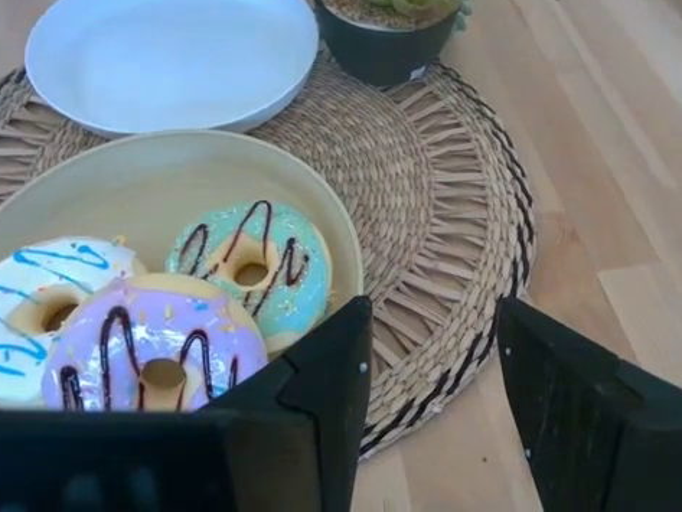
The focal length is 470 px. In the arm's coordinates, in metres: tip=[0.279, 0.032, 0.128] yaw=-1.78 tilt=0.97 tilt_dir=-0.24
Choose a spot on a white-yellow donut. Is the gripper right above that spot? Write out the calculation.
White-yellow donut: at (33, 287)
Going straight down, the gripper lands at: (400, 460)
Error right in the image ≈ -0.172 m
Error up in the image ≈ 0.061 m
Image right, in the arm's axes = (cos(yaw), sin(yaw)) = (cos(-1.78), sin(-1.78)) = (-0.208, -0.978)
Image up, in the arm's axes = (-sin(yaw), cos(yaw)) = (0.978, -0.208)
Move = error right · image right + error up · image up = -0.172 · (-0.208, -0.978) + 0.061 · (0.978, -0.208) = (0.095, 0.156) m
Goal = tip + move = (0.279, 0.032) + (0.095, 0.156) = (0.374, 0.188) m
Length of the move = √(0.095² + 0.156²) = 0.183 m
Lined up (within 0.02 m)? 0.183 ≥ 0.02, so no
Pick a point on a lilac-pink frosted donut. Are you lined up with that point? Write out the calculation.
Lilac-pink frosted donut: at (160, 316)
Going straight down, the gripper lands at: (400, 460)
Error right in the image ≈ -0.096 m
Error up in the image ≈ 0.034 m
Image right, in the arm's axes = (cos(yaw), sin(yaw)) = (cos(-1.78), sin(-1.78)) = (-0.208, -0.978)
Image up, in the arm's axes = (-sin(yaw), cos(yaw)) = (0.978, -0.208)
Move = error right · image right + error up · image up = -0.096 · (-0.208, -0.978) + 0.034 · (0.978, -0.208) = (0.053, 0.087) m
Goal = tip + move = (0.279, 0.032) + (0.053, 0.087) = (0.332, 0.119) m
Length of the move = √(0.053² + 0.087²) = 0.102 m
Lined up (within 0.02 m)? 0.102 ≥ 0.02, so no
